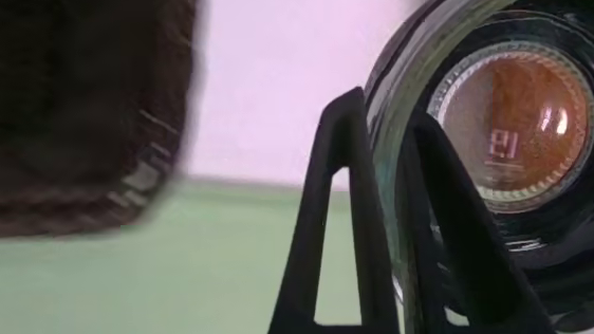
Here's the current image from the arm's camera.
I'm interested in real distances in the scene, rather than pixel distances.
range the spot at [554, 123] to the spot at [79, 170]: 16.4 cm.
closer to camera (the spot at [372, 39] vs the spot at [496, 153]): The spot at [496, 153].
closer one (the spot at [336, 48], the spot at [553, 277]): The spot at [553, 277].
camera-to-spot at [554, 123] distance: 13.1 cm.
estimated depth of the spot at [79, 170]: 23.7 cm.
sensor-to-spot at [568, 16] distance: 12.5 cm.
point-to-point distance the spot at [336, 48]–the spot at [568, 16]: 27.7 cm.
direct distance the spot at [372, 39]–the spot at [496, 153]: 28.8 cm.
